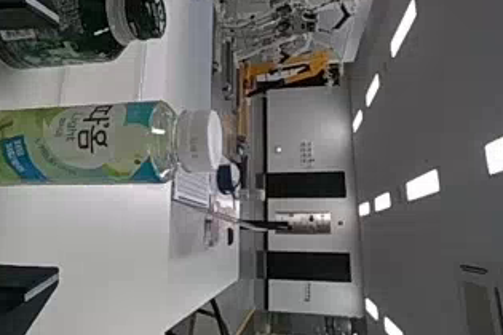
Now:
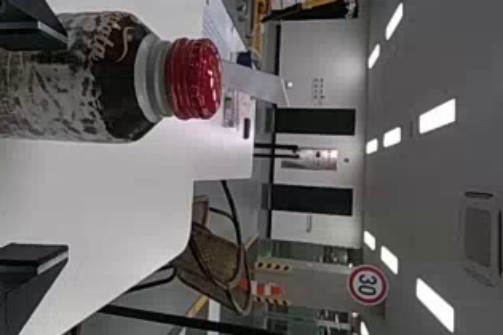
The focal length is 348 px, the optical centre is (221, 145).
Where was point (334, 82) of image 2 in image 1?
[322, 144]
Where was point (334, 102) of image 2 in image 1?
[323, 165]
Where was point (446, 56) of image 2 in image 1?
[423, 127]
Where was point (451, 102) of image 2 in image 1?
[433, 172]
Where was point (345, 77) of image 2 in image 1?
[333, 139]
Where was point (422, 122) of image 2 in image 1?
[409, 189]
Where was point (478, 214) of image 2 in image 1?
[476, 289]
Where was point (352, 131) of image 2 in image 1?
[343, 193]
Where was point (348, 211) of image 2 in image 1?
[347, 277]
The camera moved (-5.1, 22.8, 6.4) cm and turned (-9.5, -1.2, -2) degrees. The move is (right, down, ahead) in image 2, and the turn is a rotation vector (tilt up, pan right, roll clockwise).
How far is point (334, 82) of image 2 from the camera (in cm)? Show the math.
Same point in image 1: (322, 144)
Lens distortion: small
Corrected for the turn = (322, 144) rotated by (9.5, 1.2, 2) degrees = (332, 89)
Shift in y = 89 - 82 = 7 px, too small to triangulate
Depth: about 811.1 cm
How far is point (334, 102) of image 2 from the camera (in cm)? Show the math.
Same point in image 1: (323, 165)
Lens distortion: small
Corrected for the turn = (323, 165) rotated by (9.5, 1.2, 2) degrees = (332, 111)
Shift in y = 111 - 102 = 9 px, too small to triangulate
Depth: about 808.9 cm
